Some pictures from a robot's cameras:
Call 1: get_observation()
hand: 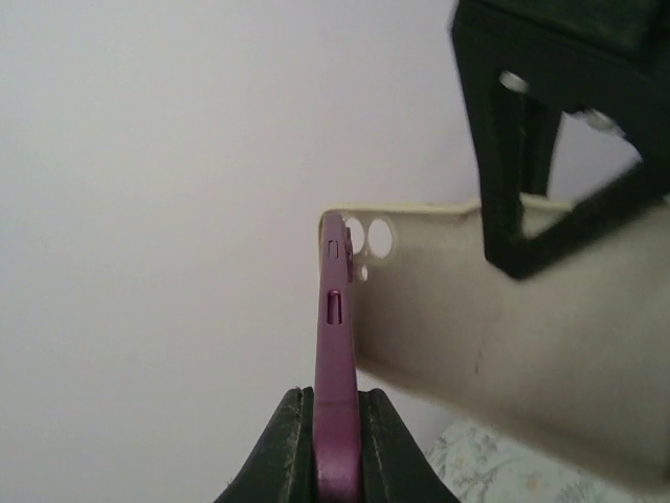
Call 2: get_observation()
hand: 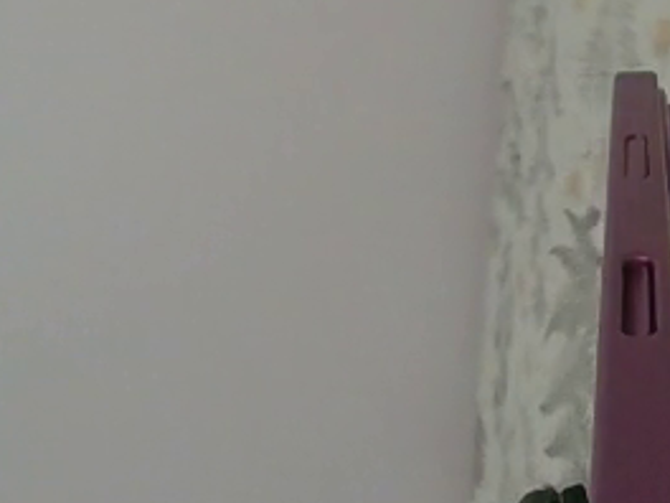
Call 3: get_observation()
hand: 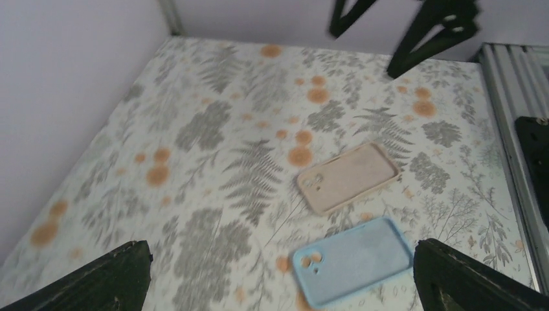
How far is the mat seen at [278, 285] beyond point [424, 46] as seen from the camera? Around 0.111 meters
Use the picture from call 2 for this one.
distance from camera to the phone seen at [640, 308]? Around 0.109 meters
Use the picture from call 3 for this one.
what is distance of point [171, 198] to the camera Around 0.440 meters
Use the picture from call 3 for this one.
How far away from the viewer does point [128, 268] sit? Around 0.082 meters
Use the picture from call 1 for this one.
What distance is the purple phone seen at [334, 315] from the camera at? Around 0.112 meters
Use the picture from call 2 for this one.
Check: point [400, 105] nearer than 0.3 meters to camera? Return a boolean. False
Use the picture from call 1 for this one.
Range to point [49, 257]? Around 0.413 meters
